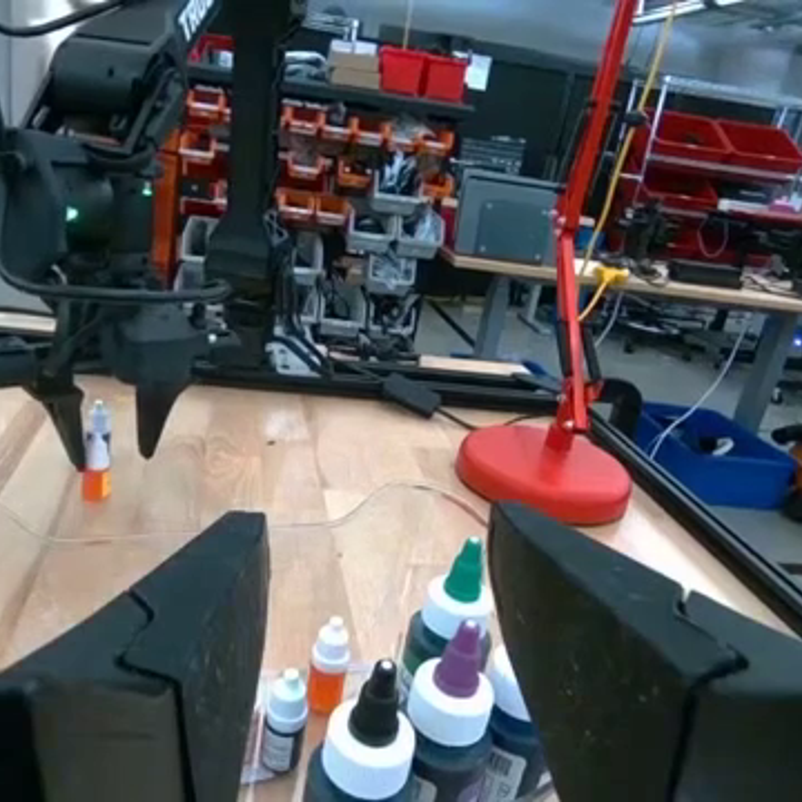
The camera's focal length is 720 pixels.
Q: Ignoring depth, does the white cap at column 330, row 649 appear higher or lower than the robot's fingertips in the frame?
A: lower
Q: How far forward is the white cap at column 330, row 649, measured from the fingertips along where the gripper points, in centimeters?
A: roughly 19.2 cm
